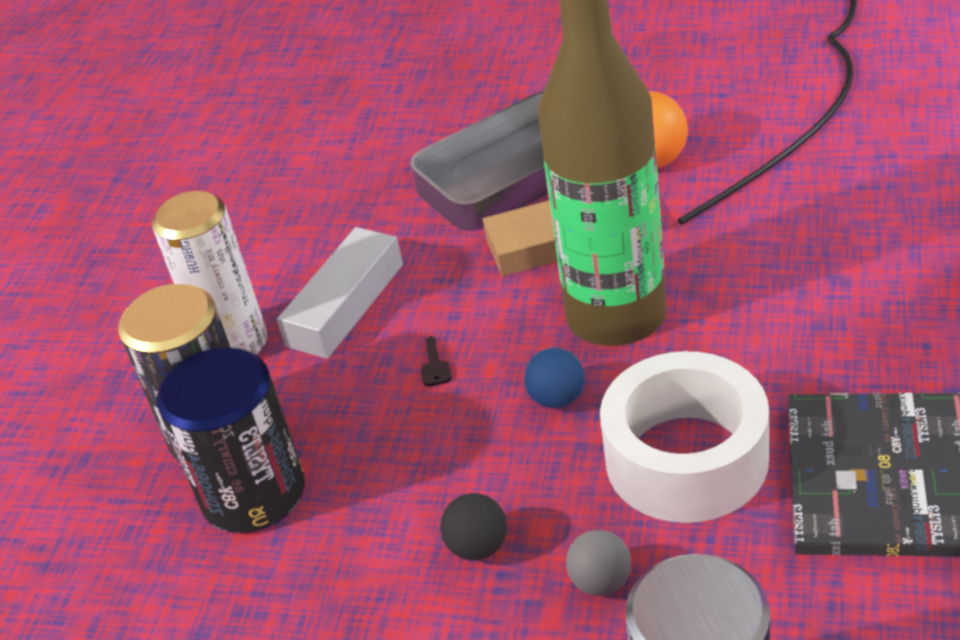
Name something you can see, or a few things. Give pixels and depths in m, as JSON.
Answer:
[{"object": "can", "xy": [210, 262], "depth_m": 1.009}]

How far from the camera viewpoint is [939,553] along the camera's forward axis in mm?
862

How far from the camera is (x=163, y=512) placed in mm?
980

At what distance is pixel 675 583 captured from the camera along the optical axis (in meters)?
0.743

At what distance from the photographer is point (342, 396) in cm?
103.9

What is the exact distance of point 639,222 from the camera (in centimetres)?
96.8

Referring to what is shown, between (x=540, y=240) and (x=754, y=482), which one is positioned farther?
(x=540, y=240)

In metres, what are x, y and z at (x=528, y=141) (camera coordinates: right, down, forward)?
(0.042, -0.156, 1.235)

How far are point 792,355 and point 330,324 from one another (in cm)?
33.9

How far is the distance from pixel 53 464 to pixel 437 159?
41.1 cm

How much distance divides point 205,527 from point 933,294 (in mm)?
545

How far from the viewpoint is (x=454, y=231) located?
3.814 ft

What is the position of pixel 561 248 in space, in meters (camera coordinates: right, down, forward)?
(0.058, -0.050, 1.000)

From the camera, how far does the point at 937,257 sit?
3.474ft

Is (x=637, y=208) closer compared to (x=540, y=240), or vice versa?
(x=637, y=208)

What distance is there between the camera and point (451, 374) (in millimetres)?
1040

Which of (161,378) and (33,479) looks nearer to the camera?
(161,378)

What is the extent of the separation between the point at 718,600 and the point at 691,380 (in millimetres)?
243
